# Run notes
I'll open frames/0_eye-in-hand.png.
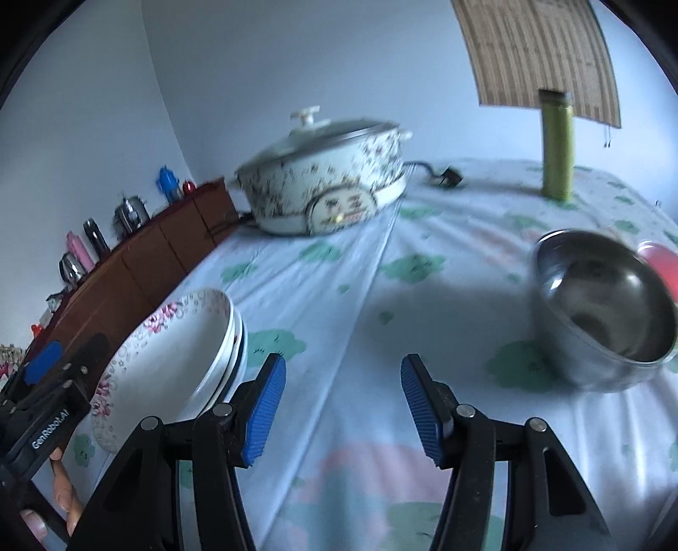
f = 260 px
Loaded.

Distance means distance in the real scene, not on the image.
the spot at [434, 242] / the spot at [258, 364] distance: 9 inches.
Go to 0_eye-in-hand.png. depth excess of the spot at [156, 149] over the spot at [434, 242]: 57 inches.
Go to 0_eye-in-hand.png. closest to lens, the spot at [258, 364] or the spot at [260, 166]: The spot at [258, 364].
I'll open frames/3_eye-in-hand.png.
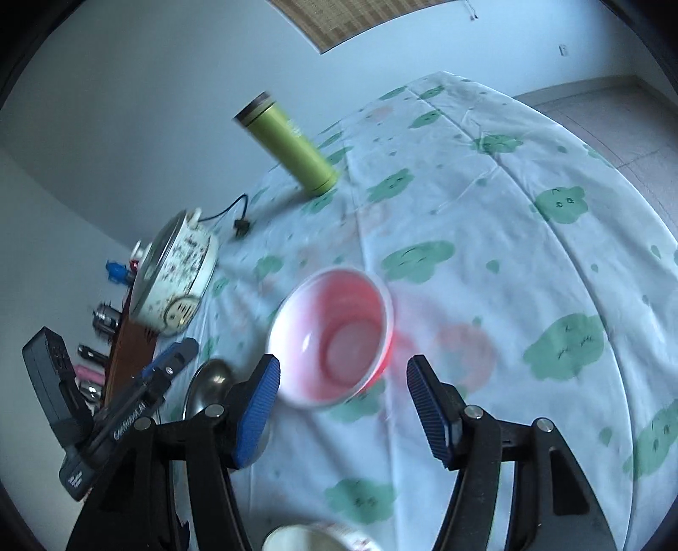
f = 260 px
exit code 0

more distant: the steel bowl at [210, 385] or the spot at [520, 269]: The steel bowl at [210, 385].
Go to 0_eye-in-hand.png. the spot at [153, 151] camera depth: 67 inches.
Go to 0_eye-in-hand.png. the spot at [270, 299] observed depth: 11 inches.
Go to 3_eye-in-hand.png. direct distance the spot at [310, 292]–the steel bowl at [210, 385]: 7 inches.
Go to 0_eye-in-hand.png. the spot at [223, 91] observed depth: 59 inches.
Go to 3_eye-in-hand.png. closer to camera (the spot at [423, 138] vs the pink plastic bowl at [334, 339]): The pink plastic bowl at [334, 339].
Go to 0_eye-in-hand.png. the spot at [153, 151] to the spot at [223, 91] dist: 35 inches.
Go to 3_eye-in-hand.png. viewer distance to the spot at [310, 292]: 9 inches.
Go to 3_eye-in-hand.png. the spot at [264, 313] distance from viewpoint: 13 inches.
